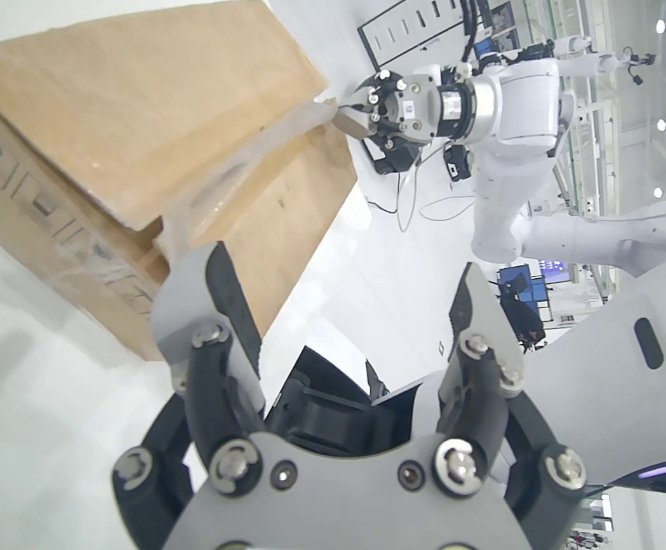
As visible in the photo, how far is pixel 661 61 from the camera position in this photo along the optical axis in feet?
12.316

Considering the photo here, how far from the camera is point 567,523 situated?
0.185ft

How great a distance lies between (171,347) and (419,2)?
316.1 centimetres

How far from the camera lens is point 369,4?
2.894 meters

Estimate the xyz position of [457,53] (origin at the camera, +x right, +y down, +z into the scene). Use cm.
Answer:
(103.8, -186.2, 235.6)

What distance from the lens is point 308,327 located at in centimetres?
55.1

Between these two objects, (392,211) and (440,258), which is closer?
(392,211)

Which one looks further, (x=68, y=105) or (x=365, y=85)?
(x=365, y=85)

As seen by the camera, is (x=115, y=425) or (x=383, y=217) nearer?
(x=115, y=425)

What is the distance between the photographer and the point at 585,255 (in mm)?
526

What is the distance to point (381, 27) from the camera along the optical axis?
2418mm

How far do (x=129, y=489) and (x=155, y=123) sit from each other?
19.7cm

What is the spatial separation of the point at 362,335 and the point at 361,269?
0.452 meters

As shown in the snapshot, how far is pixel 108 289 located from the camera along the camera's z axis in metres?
0.225

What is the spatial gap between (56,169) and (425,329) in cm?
274.3

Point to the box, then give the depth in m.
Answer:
(126, 110), 0.177 m

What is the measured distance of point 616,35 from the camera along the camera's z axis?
4.062m

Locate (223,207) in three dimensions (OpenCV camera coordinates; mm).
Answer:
(-81, -50, 226)
